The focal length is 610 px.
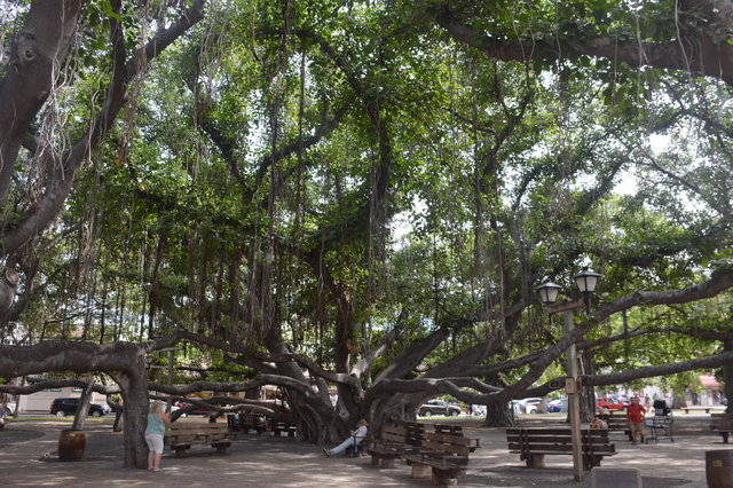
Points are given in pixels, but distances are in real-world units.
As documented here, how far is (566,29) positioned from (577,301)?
12.4 feet

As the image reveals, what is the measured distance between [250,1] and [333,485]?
7.62 m

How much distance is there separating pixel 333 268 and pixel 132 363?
479 centimetres

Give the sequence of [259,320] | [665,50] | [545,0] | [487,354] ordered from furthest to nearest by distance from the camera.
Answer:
1. [487,354]
2. [259,320]
3. [545,0]
4. [665,50]

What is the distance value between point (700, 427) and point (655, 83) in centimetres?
1709

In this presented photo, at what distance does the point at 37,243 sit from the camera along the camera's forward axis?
8.70 meters

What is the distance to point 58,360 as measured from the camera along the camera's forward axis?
798cm

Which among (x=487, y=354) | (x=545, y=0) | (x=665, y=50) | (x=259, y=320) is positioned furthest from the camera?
(x=487, y=354)

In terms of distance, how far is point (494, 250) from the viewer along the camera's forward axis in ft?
39.8

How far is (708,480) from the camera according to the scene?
5.78 metres

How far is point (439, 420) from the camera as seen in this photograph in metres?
26.8

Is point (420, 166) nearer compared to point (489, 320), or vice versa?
point (489, 320)

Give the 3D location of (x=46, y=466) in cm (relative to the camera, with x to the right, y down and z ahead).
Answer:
(-484, 337, 929)

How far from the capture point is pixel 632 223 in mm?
14711

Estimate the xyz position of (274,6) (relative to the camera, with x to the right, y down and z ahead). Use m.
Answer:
(-1.43, -3.68, 9.51)

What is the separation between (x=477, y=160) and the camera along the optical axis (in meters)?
7.52

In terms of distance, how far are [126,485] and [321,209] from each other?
764cm

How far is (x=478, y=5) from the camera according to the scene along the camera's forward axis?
21.1ft

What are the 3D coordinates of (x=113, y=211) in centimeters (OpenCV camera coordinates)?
(-456, -59, 1108)

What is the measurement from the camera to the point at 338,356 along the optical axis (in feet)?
48.0

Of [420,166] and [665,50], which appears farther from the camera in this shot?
[420,166]

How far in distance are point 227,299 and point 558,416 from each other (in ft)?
78.7

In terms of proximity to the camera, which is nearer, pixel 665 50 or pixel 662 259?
pixel 665 50
